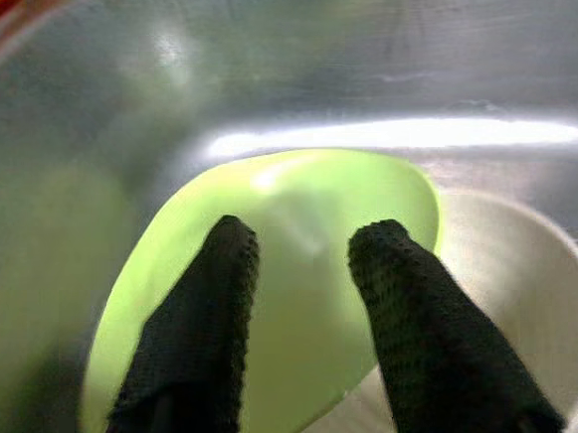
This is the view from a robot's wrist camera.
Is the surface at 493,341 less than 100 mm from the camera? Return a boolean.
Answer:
true
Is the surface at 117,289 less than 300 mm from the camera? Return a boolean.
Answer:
true
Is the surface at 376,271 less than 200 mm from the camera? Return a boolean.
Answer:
true
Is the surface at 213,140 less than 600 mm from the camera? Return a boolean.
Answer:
true
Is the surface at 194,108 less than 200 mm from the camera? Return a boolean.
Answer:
false
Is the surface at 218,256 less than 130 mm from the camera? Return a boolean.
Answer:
true
